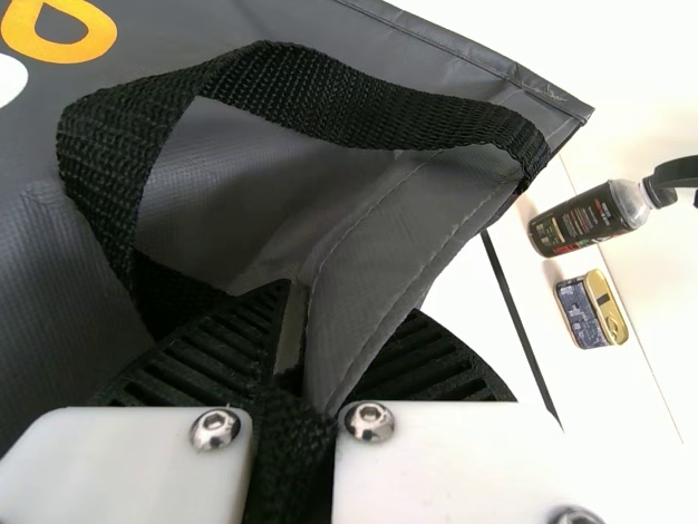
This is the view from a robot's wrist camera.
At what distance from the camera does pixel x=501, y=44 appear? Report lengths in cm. Around 54.3 centimetres.
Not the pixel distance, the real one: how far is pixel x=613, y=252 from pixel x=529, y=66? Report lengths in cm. 33.0 centimetres
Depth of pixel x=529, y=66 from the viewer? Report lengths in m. Its depth is about 0.621 metres.
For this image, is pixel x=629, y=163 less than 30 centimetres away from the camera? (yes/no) No.
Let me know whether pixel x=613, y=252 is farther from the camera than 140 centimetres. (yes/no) No.
